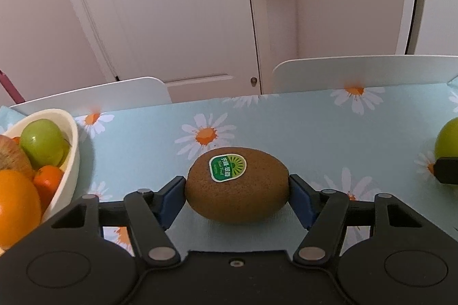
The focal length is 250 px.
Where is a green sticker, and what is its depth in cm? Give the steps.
Pixel: (226, 167)
Edge pixels: (210, 170), (246, 163)
Apparent size = √((246 − 210)² + (170 − 163)²) = 37 px
Physical size ≈ 2.0 cm
Depth = focal length × physical size / apparent size = 250 × 2.0 / 37 = 13.5 cm
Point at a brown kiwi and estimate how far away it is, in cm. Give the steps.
Pixel: (249, 198)
Edge pixels: (186, 182), (288, 188)
Apparent size = √((288 − 186)² + (188 − 182)²) = 102 px
Physical size ≈ 5.6 cm
Depth = focal length × physical size / apparent size = 250 × 5.6 / 102 = 13.7 cm
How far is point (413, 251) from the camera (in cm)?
5.2
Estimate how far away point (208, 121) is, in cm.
23.3
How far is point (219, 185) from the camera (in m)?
0.13
